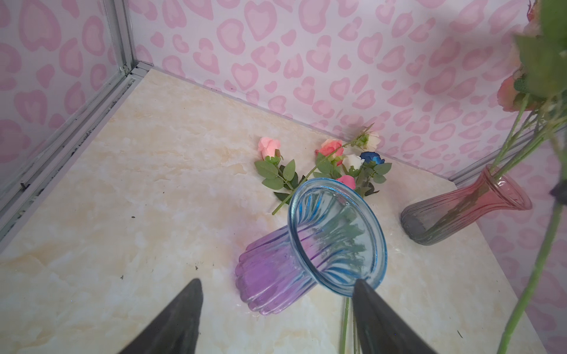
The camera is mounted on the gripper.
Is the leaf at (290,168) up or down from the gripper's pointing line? down
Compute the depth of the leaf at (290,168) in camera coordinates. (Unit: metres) 0.454
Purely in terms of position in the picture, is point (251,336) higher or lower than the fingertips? lower
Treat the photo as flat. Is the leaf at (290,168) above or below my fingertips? above
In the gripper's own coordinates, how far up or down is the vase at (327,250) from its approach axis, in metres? down: 0.072
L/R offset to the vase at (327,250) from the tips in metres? right: 0.057
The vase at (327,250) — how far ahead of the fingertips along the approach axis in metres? 0.094
